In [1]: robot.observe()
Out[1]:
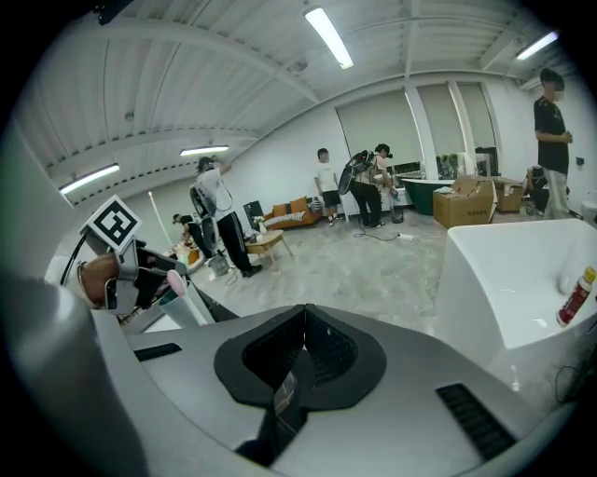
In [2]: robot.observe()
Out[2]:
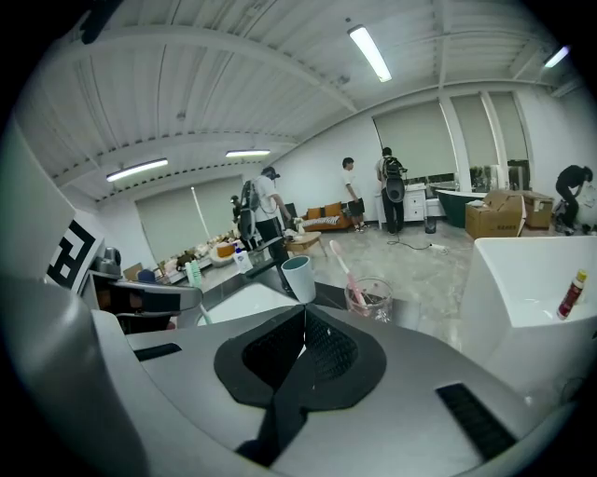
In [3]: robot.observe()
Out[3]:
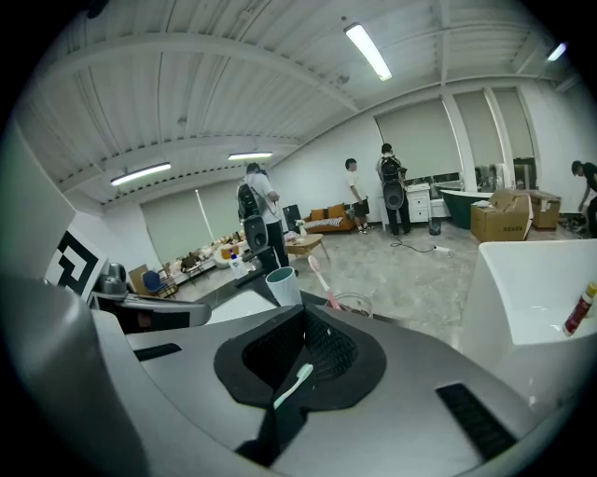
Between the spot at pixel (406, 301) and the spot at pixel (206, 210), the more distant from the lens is the spot at pixel (206, 210).
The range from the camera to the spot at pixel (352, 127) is 2.81 m.
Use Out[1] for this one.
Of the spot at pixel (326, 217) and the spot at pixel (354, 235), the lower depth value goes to the spot at pixel (354, 235).
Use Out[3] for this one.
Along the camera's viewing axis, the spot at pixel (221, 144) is 2.26 m out.
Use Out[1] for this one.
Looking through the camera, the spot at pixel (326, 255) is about 1.93 m away.
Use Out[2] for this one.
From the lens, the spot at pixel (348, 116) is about 2.59 m away.
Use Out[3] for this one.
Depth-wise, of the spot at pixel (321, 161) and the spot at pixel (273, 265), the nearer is the spot at pixel (273, 265).
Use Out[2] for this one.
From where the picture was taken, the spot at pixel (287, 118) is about 2.55 m away.
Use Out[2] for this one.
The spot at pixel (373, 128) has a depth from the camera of 2.57 m.
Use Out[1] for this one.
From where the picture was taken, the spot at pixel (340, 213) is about 3.39 m away.
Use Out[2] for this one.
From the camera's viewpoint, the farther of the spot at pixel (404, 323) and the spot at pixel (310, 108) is the spot at pixel (310, 108).
